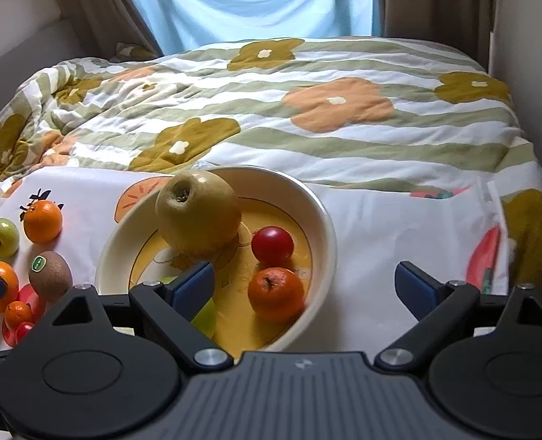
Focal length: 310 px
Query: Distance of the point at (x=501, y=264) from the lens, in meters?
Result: 0.174 m.
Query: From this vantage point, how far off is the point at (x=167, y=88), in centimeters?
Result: 99.8 cm.
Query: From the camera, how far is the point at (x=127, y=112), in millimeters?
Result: 955 mm.
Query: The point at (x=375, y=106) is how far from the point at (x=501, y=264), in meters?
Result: 0.620 m.
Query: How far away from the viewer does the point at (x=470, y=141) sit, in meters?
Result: 0.538 m.
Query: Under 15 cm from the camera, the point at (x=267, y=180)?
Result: No.
